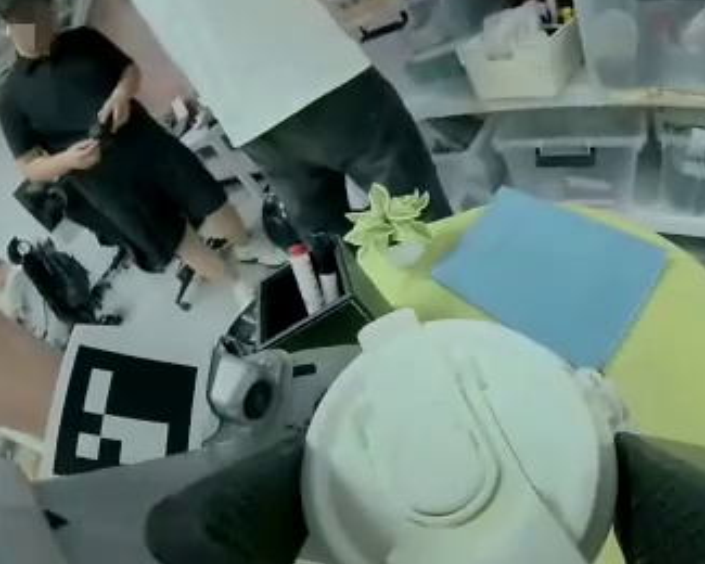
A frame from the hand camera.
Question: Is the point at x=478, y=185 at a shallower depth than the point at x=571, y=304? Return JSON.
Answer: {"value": false}

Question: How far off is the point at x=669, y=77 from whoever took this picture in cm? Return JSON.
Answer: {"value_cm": 37.1}

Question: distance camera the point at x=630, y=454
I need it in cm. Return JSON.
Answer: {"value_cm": 6.1}

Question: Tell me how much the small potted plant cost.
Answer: Can't tell from the photo.

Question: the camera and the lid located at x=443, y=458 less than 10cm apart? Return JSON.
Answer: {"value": true}

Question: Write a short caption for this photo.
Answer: Gripper's view of a cluttered workspace

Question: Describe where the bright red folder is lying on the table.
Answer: The flat, folder-like item on the table is blue, not red.

